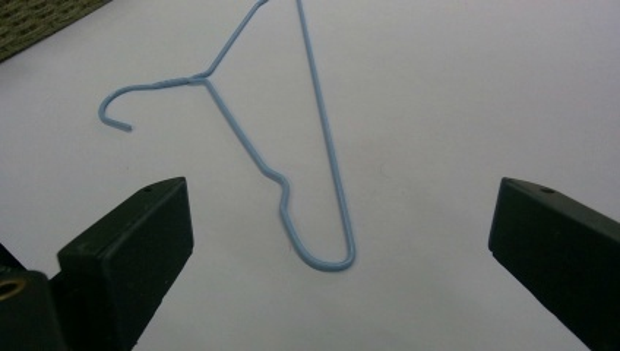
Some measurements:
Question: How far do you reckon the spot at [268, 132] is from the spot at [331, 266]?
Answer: 120 mm

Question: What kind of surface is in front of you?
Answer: A plain, whitish flat surface

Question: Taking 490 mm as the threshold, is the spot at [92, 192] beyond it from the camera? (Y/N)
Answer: N

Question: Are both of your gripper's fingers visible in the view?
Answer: Yes, a dark finger is visible on each side.

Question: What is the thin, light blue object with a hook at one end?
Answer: A clothes hanger

